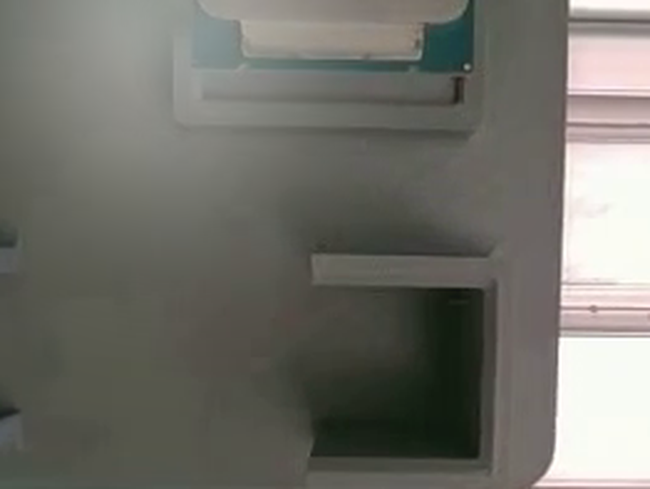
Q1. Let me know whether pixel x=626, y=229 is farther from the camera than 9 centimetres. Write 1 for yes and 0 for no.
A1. 1

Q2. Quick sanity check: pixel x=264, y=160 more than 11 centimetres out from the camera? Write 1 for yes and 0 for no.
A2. 1

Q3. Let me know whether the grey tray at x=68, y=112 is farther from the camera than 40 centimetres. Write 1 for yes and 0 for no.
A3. 0

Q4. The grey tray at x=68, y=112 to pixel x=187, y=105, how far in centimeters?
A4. 2.8

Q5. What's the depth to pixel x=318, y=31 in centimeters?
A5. 15.9

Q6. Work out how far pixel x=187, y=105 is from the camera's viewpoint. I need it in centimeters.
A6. 18.9

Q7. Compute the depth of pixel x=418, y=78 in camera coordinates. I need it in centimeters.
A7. 18.6

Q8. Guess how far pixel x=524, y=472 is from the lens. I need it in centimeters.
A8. 19.6

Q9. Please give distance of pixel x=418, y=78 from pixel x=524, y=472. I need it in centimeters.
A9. 8.1

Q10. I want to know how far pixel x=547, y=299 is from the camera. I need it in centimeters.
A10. 19.6

